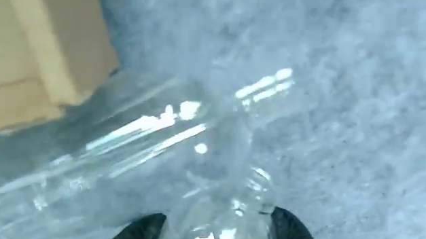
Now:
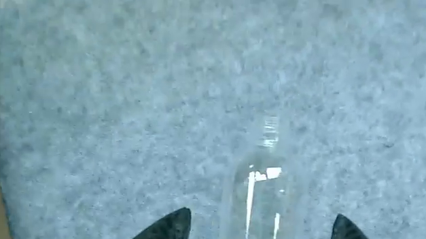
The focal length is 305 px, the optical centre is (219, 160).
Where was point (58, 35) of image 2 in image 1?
out of view
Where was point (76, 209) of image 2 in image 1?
out of view
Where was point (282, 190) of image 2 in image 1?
out of view
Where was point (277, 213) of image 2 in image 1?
out of view
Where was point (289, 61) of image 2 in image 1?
out of view
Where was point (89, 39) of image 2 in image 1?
out of view
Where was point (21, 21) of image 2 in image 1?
out of view
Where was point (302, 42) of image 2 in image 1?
out of view
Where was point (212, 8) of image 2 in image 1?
out of view
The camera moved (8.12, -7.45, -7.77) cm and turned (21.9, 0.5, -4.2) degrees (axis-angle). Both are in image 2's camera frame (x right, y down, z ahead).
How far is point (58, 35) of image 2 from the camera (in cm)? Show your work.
Match in image 1: out of view, so can't triangulate
Depth by eye ≈ 16.5 cm
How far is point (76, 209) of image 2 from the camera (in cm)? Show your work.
Match in image 1: out of view, so can't triangulate
Depth by eye ≈ 17.6 cm
